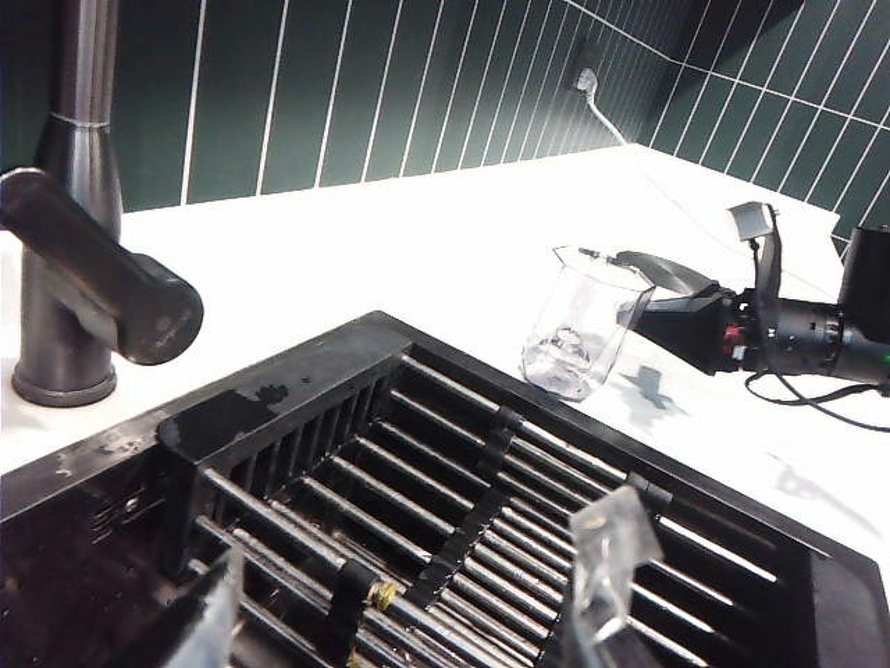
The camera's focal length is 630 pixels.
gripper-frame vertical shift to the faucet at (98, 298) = 2.9 cm down.
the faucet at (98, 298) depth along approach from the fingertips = 16.1 cm.
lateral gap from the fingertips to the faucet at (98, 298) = 13.4 cm left.
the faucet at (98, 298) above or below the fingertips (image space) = Above.
